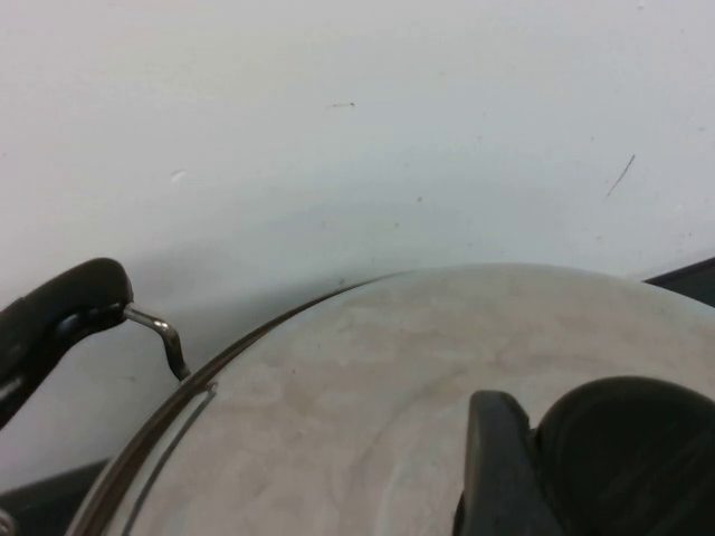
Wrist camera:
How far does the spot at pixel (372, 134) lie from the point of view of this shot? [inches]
It's 10.6 inches away.

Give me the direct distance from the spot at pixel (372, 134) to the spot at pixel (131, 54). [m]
About 0.096 metres, straight-line.

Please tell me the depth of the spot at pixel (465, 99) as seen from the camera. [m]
I'd estimate 0.274 metres.

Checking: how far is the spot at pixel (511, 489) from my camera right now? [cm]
Close to 8.3 centimetres.

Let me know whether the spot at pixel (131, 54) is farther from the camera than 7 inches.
yes

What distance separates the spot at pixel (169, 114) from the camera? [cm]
23.2 centimetres, roughly.

